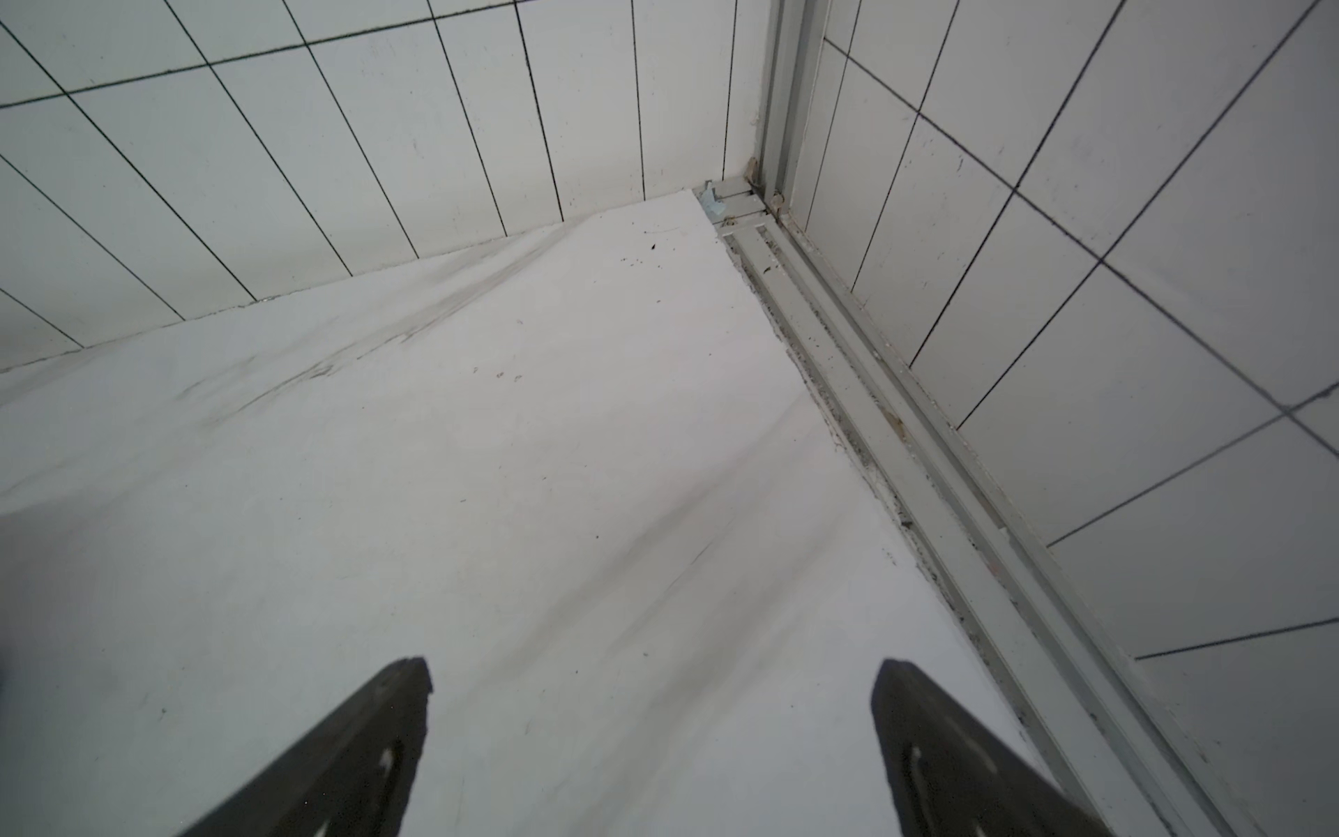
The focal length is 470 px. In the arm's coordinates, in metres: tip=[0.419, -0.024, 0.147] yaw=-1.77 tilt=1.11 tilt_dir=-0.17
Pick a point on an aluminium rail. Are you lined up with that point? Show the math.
Aluminium rail: at (905, 448)
Going straight down, the gripper lands at: (671, 742)
Offset right in the image ≈ 0.136 m
Offset up in the image ≈ 0.133 m
Image right, in the arm's axes = (cos(yaw), sin(yaw)) = (cos(-1.77), sin(-1.77)) = (-0.198, -0.980)
Image up, in the arm's axes = (-sin(yaw), cos(yaw)) = (0.980, -0.198)
Move = offset right · image right + offset up · image up = 0.136 · (-0.198, -0.980) + 0.133 · (0.980, -0.198) = (0.103, -0.160) m
Goal = tip + move = (0.419, -0.024) + (0.103, -0.160) = (0.522, -0.184) m
Distance to move = √(0.103² + (-0.160)²) = 0.190 m
Lined up (within 0.02 m)? 0.190 ≥ 0.02, so no
